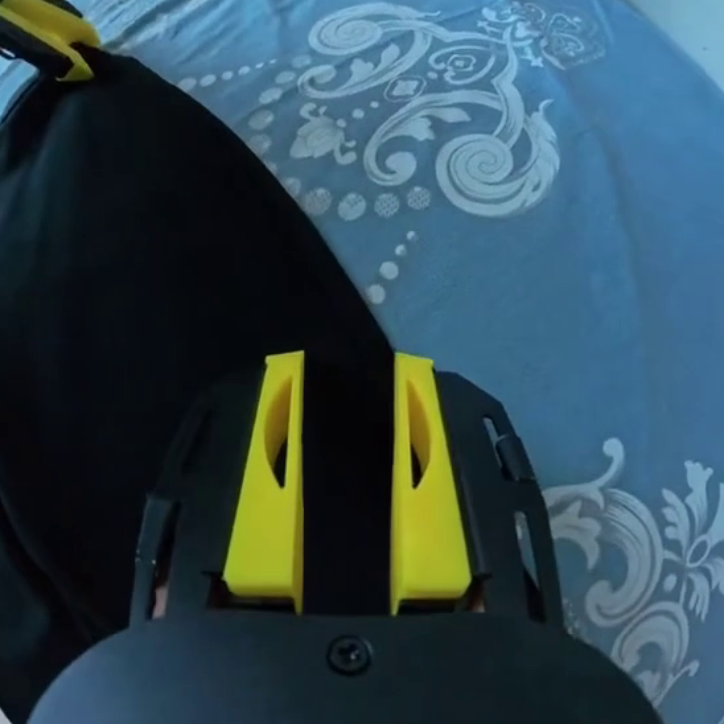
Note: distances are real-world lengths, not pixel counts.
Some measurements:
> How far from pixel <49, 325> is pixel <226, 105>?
25.2 centimetres
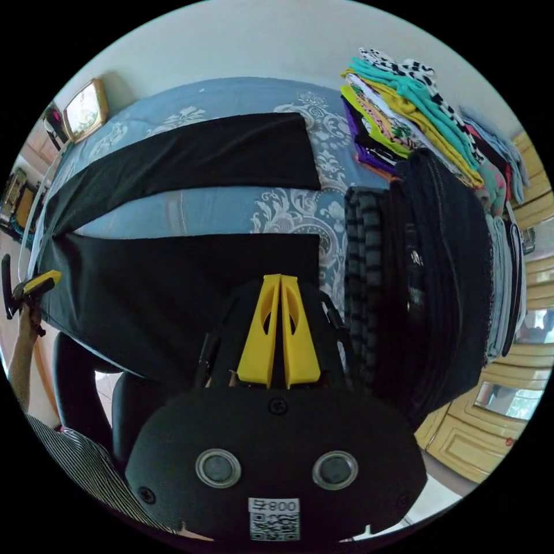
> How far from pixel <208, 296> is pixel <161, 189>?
29.5 centimetres
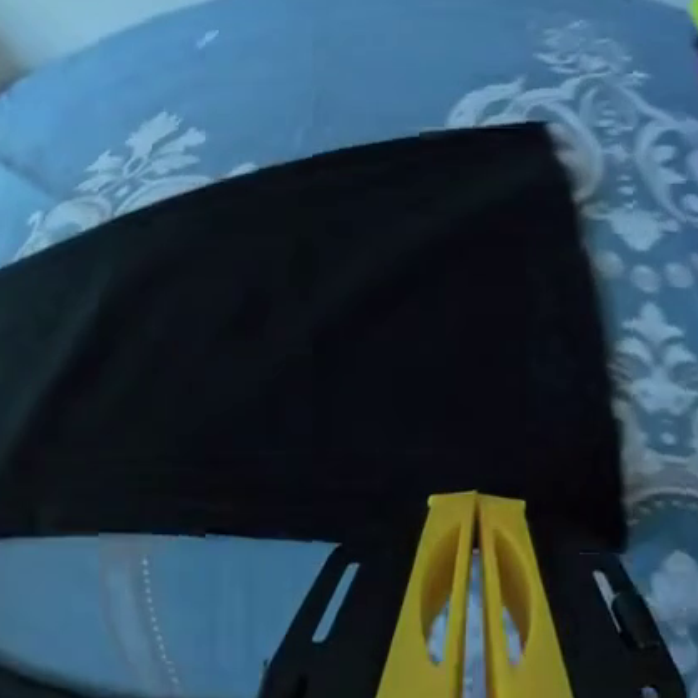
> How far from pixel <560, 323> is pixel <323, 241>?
18.4 centimetres
